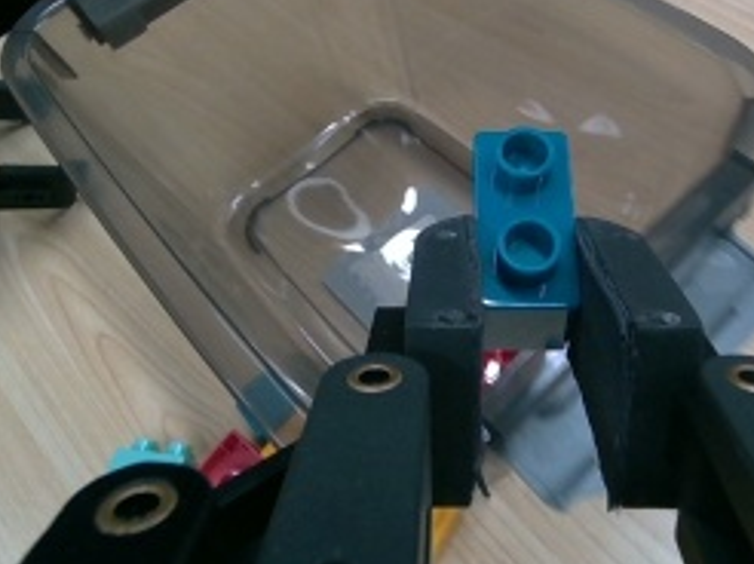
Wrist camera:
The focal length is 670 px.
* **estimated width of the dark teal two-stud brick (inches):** 0.6
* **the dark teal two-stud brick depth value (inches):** 4.1
